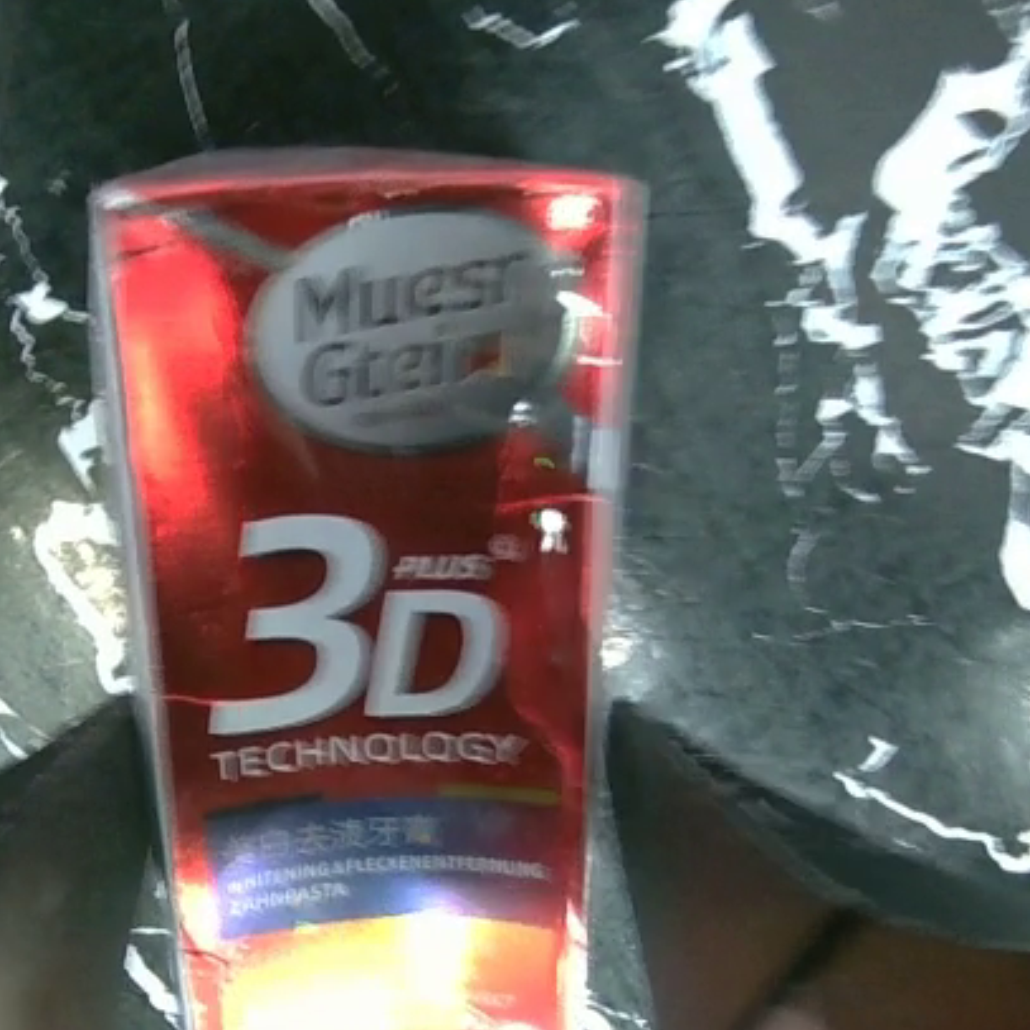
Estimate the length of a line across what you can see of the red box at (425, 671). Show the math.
True size ≈ 5.5 cm
Opposite edges: (142, 671), (593, 671)
Size in the image = 593 - 142 = 451 px
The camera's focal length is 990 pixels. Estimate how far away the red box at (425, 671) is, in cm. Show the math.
Depth = focal length · true size / size in the image = 990 · 5.5 / 451 = 12.1 cm
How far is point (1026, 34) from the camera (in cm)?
13.5
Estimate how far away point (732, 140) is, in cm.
13.8
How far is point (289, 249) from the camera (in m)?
0.10
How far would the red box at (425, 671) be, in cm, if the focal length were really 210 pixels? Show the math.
Depth = focal length · true size / size in the image = 210 · 5.5 / 451 = 2.6 cm
